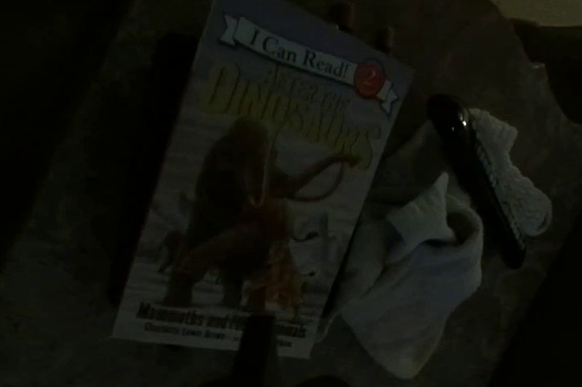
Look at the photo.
If the white cloth at (413, 269) is the target, which direction of camera turn would worsen the aim, right or left? left
Panning which way, left or right, would be a mistake if you want the white cloth at (413, 269) centred in the shot? left
